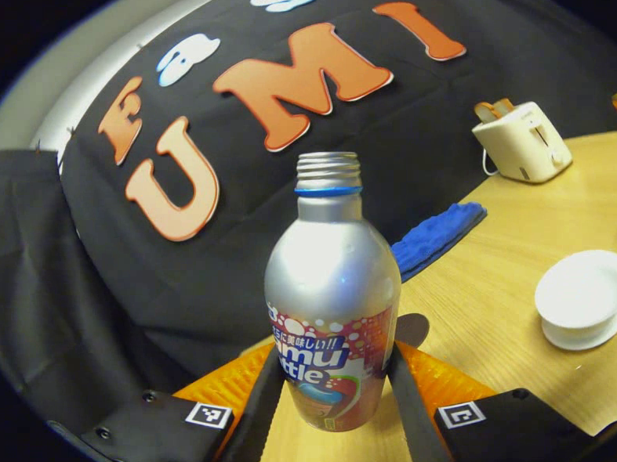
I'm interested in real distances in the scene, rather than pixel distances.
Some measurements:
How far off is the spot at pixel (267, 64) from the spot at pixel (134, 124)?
~489 mm

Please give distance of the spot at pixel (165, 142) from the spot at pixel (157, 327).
~651 mm

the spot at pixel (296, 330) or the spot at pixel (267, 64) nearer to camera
The spot at pixel (296, 330)

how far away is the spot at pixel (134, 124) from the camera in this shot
~610 mm

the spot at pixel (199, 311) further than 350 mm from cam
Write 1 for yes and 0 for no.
1

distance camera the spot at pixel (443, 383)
~77 mm

